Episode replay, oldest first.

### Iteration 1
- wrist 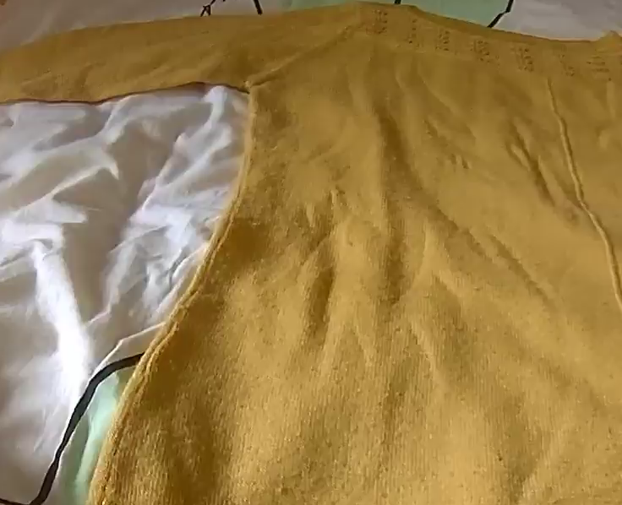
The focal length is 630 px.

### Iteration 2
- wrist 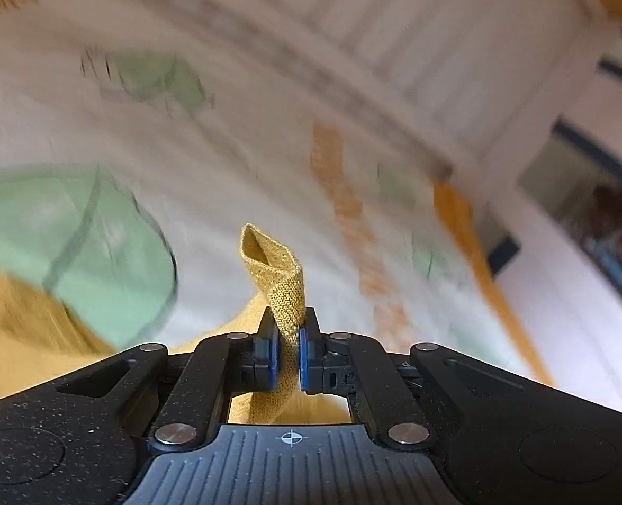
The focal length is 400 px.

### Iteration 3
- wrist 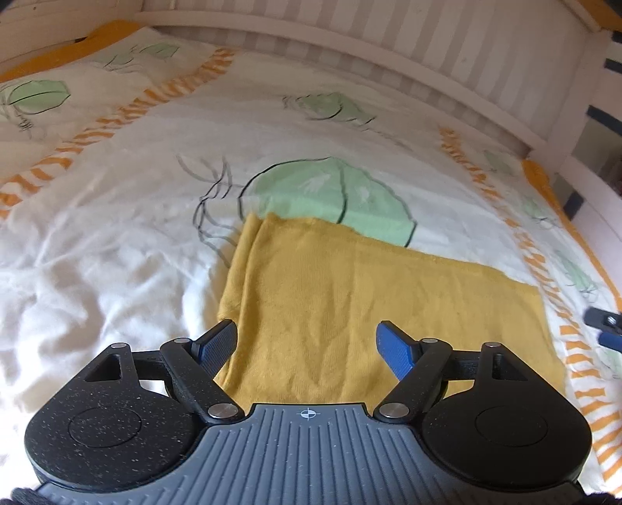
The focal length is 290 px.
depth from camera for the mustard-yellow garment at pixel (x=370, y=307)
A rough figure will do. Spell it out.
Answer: two hundred forty-eight millimetres
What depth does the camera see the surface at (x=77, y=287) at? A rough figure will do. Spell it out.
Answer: one hundred seventy-five millimetres
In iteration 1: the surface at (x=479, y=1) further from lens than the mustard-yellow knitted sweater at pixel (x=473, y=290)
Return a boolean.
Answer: true
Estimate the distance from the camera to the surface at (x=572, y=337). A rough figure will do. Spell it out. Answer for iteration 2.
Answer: seven hundred thirty-three millimetres
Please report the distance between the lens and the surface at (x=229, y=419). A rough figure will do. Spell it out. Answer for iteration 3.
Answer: fifty-eight millimetres
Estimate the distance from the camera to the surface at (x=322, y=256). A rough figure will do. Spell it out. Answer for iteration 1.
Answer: two hundred ninety-six millimetres
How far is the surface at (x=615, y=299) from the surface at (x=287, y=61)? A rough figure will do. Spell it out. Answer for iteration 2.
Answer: nine hundred eighty-four millimetres
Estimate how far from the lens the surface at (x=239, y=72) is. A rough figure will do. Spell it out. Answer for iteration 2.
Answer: eight hundred forty-six millimetres
